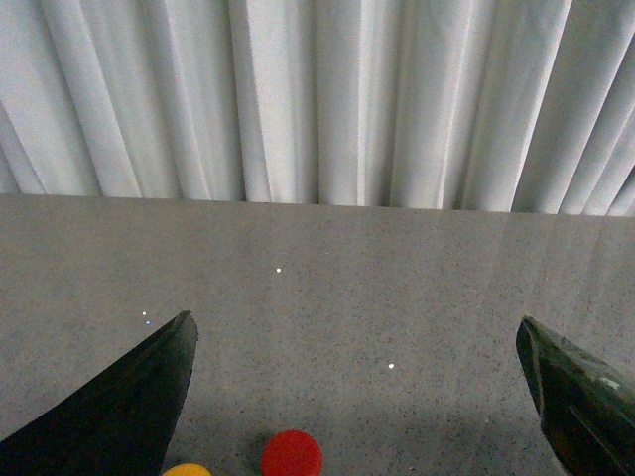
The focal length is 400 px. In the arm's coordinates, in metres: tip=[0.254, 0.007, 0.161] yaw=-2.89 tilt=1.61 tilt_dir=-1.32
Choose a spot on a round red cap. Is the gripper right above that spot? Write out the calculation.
Round red cap: at (290, 455)
Spot straight below the gripper: below the picture
Error right in the picture ≈ -0.022 m
Error up in the picture ≈ 0.073 m
Picture right, in the arm's axes = (cos(yaw), sin(yaw)) = (cos(-2.89), sin(-2.89)) = (-0.969, -0.249)
Picture up, in the arm's axes = (-sin(yaw), cos(yaw)) = (0.249, -0.969)
Move = error right × picture right + error up × picture up = -0.022 × (-0.969, -0.249) + 0.073 × (0.249, -0.969) = (0.039, -0.065) m
Goal = tip + move = (0.254, 0.007) + (0.039, -0.065) = (0.293, -0.058) m
Distance to move = √(0.039² + (-0.065)²) = 0.076 m
Lined up (within 0.02 m)? 0.076 ≥ 0.02, so no
